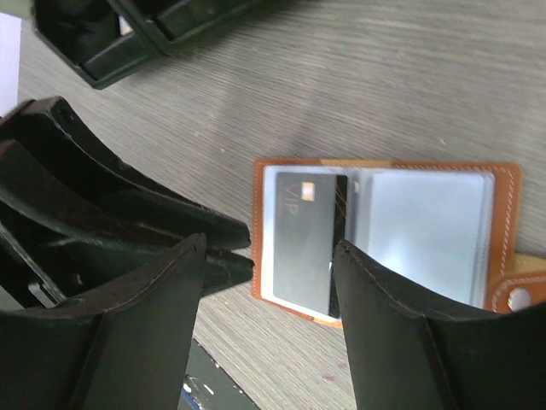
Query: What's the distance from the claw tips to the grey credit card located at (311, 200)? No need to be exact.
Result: 0.07 meters.
